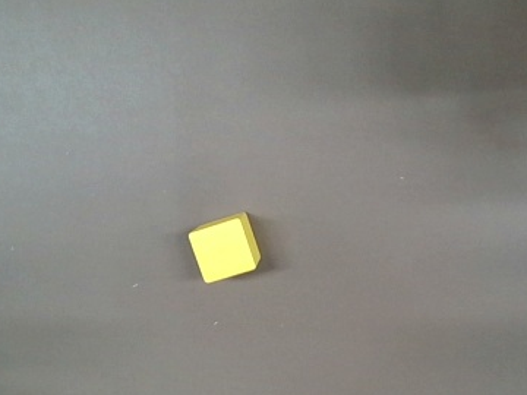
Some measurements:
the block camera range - 512 mm
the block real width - 56 mm
